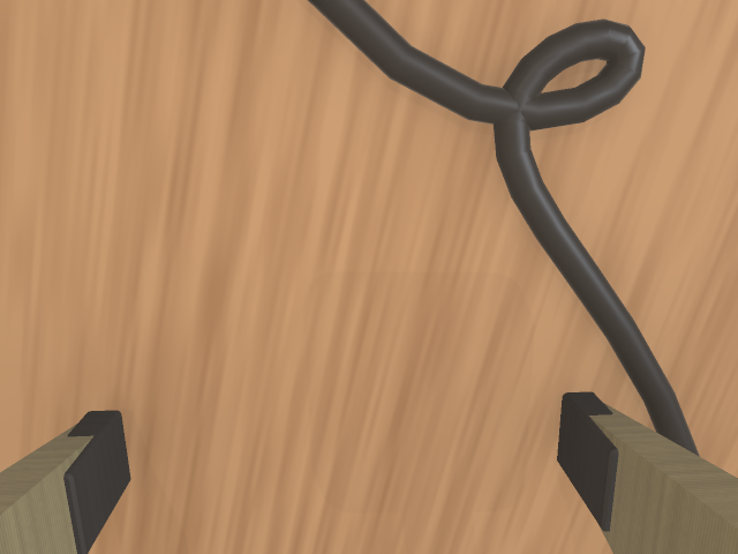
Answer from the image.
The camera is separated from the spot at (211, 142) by 10cm.
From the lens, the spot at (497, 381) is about 11cm away.
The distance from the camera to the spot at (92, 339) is 11cm.
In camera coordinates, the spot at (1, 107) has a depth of 10cm.
